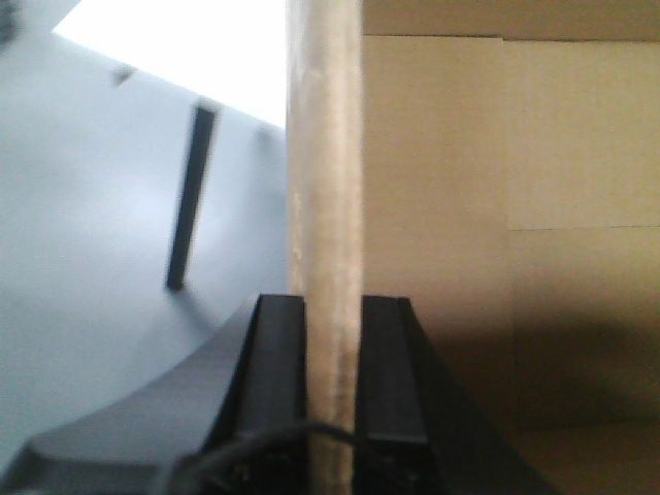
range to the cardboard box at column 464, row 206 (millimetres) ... 320
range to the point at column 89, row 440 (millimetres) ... 61
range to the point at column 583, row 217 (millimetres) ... 337
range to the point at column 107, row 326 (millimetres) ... 1175
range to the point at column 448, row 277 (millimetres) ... 314
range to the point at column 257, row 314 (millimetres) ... 105
